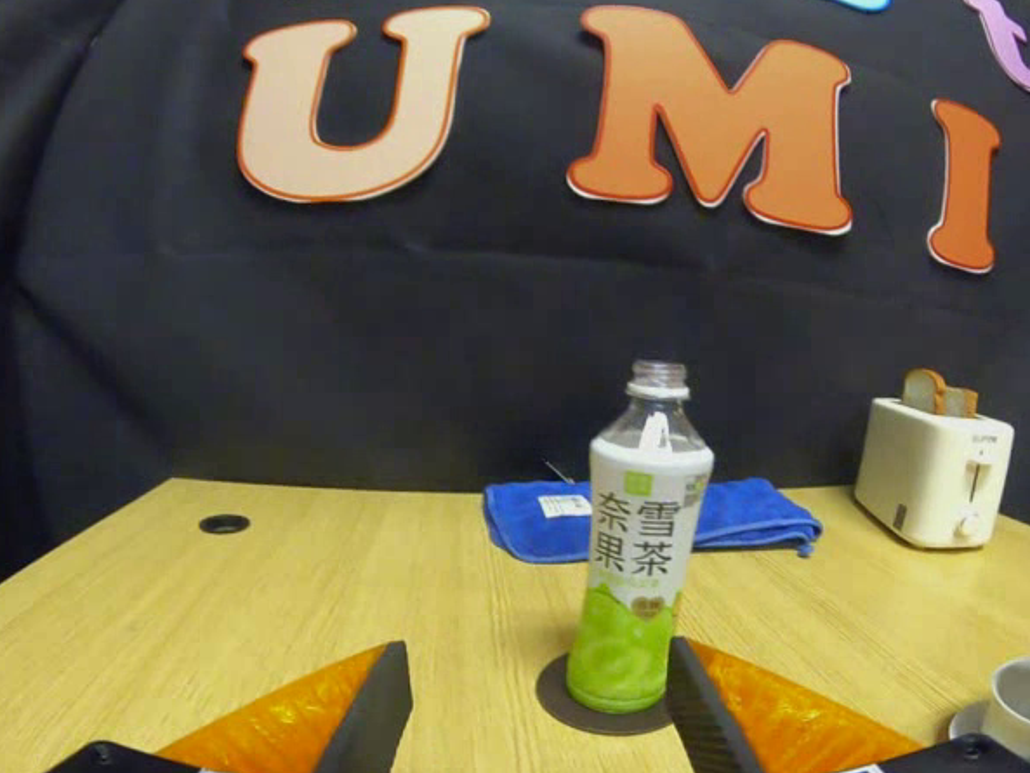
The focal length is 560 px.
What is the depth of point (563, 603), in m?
0.456
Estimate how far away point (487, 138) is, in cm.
56.7
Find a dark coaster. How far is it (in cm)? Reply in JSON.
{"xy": [554, 702], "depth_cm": 31.9}
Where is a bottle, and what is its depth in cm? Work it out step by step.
Pixel: (641, 546)
Edge pixels: (590, 528), (692, 550)
Span in the image = √((692 − 590)² + (550 − 528)²) = 104 px
Physical span ≈ 5.4 cm
Depth = focal length × physical span / span in the image = 560 × 5.4 / 104 = 29.1 cm
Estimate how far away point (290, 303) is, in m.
0.586
